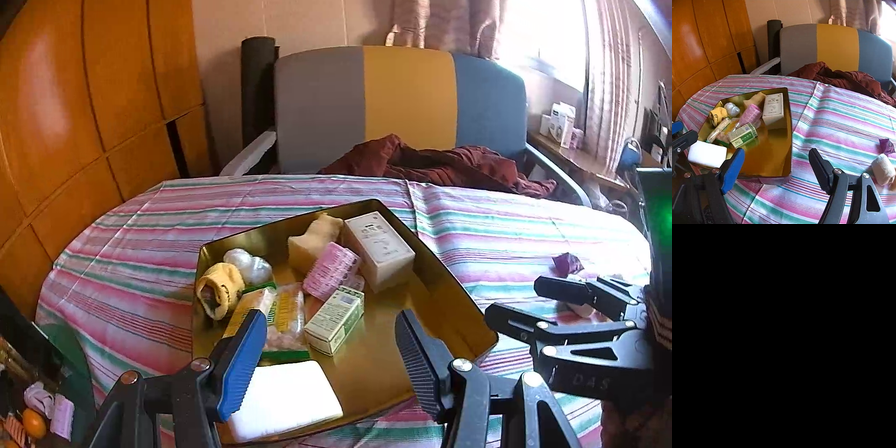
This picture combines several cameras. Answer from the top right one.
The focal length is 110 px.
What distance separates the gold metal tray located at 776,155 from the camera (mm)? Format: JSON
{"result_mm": 230}
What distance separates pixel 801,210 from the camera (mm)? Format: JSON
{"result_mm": 129}
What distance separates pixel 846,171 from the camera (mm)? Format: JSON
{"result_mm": 173}
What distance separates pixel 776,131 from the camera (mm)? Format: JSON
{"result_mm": 282}
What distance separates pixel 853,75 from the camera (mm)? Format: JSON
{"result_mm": 463}
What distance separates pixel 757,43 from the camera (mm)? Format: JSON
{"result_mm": 1258}
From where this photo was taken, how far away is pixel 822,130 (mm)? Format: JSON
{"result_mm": 265}
